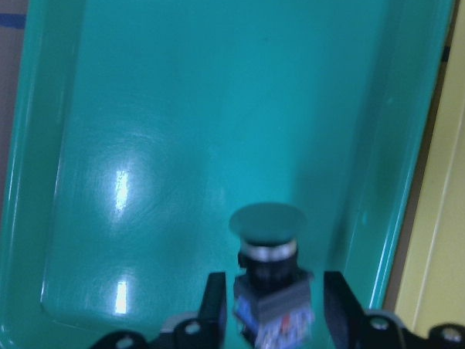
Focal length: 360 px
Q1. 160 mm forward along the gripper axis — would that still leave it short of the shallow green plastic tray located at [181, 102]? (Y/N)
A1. N.

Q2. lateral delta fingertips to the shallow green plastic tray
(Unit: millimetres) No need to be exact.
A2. left: 57

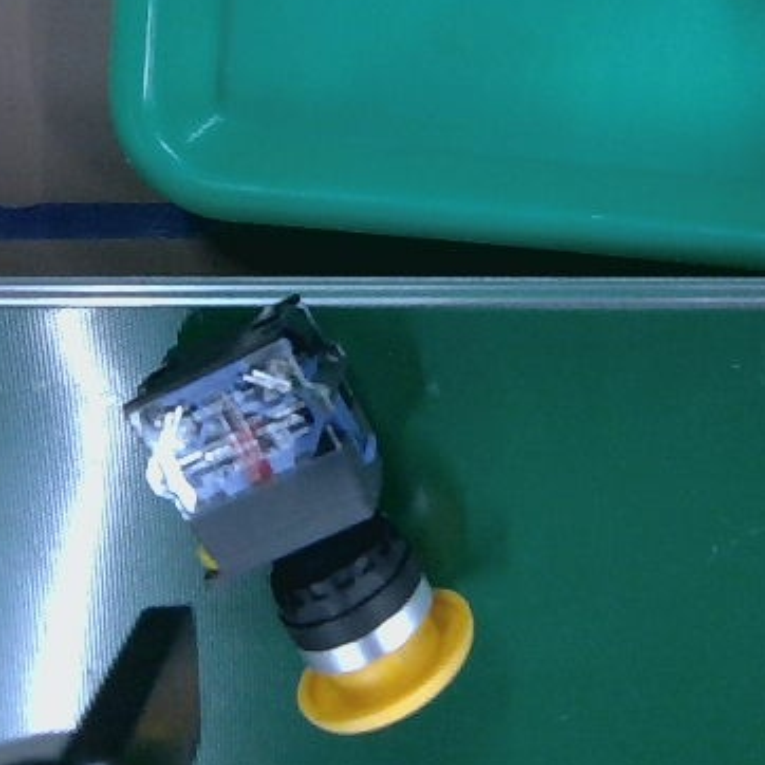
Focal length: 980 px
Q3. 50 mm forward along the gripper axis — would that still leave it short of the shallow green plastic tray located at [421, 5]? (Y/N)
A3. Y.

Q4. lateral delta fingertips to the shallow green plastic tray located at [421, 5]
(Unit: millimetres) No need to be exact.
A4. left: 9

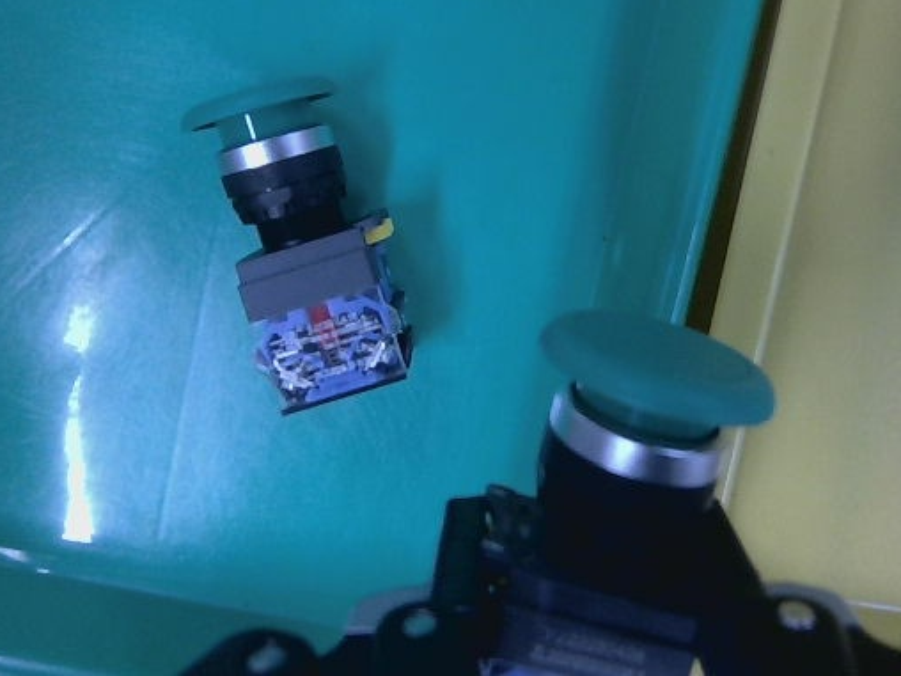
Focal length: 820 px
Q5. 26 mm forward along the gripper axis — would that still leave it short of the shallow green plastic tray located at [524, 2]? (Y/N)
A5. Y.

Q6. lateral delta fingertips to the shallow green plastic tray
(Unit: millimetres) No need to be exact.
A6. left: 11

